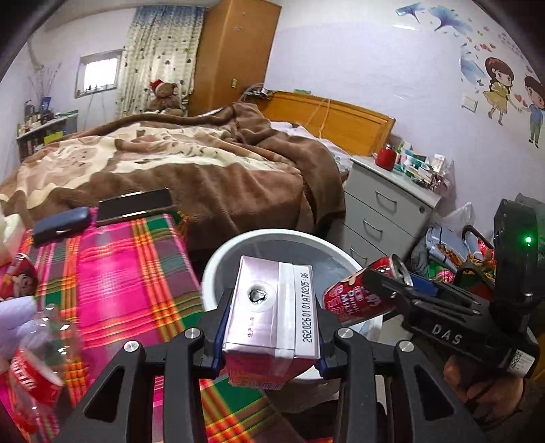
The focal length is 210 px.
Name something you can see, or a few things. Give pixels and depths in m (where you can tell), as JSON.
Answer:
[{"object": "can", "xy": [357, 300], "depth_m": 0.180}, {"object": "cola bottle", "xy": [30, 368]}, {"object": "plaid cloth", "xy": [119, 269], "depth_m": 0.225}, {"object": "dark case", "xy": [61, 223]}, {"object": "phone", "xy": [134, 204], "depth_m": 0.328}, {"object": "white trash bin", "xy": [259, 238], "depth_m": 0.332}]

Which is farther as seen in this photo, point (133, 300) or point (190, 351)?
point (133, 300)

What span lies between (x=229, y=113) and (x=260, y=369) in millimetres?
1648

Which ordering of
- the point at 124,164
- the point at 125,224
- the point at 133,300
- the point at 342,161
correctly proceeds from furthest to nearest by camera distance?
the point at 342,161, the point at 124,164, the point at 125,224, the point at 133,300

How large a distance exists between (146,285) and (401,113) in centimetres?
135.2

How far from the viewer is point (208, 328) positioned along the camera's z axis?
0.263ft

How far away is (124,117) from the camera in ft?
3.335

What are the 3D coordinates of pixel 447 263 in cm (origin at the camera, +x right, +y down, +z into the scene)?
(45.8, 6.2, 39.8)

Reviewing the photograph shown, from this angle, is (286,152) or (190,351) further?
(286,152)

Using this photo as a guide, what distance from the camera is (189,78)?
5.768 feet

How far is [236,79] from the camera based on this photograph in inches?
60.75

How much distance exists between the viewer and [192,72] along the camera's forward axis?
1724 millimetres

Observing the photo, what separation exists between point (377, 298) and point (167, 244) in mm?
277

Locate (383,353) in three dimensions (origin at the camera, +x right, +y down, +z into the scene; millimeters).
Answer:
(46, 46, 67)

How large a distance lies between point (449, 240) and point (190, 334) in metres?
0.831

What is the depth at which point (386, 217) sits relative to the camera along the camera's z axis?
2.406 ft

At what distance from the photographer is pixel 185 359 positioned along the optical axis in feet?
0.201

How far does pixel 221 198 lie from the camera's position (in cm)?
60.9
